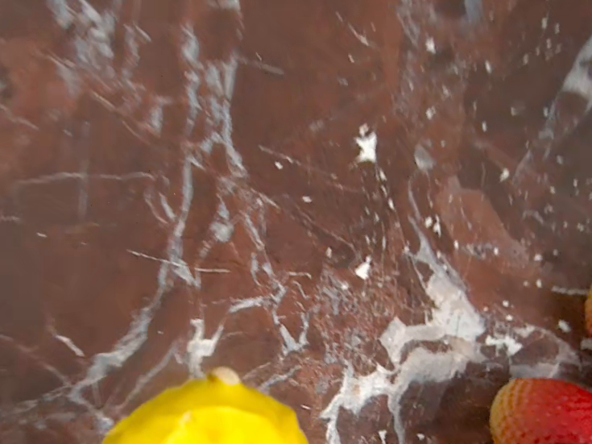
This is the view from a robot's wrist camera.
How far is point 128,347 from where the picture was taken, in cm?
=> about 21.3 cm
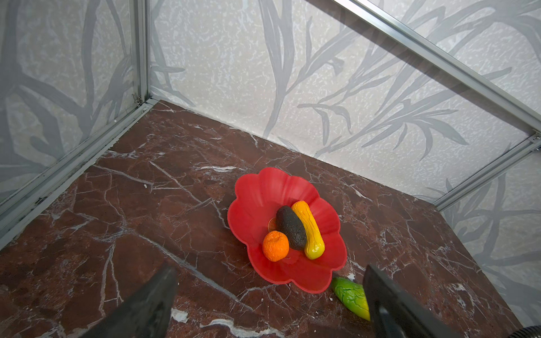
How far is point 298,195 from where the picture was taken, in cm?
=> about 47.3 cm
